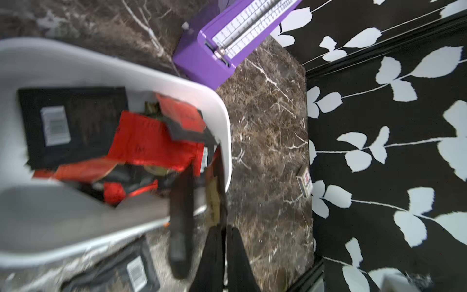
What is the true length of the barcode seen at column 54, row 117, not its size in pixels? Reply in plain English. Roughly 3.6 centimeters at its longest.
